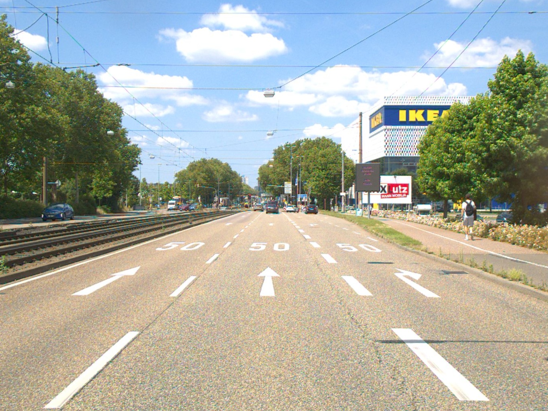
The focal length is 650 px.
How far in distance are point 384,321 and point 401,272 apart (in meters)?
6.67

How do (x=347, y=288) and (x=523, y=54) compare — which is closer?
(x=347, y=288)

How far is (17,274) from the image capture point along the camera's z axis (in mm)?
14660

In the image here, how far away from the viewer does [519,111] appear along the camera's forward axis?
85.3 ft

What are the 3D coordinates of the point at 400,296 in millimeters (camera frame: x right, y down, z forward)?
(2208, 1510, 11293)

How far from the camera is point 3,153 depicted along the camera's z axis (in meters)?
60.4

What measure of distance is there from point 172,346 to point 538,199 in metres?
22.4

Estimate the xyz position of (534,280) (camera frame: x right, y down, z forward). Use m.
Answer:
(5.14, 1.40, 12.68)

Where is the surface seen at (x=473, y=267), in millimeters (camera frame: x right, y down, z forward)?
(4724, 1400, 15253)

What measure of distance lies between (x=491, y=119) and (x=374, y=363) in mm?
22037

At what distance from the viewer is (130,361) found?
6.54 meters

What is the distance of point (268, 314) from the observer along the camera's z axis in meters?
9.46

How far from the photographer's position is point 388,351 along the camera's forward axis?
709cm

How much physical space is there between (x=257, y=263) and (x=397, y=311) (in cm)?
789

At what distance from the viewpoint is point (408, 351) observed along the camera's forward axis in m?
7.04

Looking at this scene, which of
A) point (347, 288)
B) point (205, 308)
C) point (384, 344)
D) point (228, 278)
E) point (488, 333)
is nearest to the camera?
point (384, 344)

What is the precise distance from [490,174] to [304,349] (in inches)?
865

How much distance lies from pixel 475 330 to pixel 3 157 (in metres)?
61.7

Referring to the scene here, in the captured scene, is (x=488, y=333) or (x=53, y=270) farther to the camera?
(x=53, y=270)

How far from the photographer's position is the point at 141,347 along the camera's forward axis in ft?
23.8

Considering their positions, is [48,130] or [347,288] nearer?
[347,288]

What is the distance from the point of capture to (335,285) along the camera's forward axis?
41.9 feet

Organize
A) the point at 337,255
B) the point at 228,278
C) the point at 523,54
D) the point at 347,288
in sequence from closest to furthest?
the point at 347,288 < the point at 228,278 < the point at 337,255 < the point at 523,54
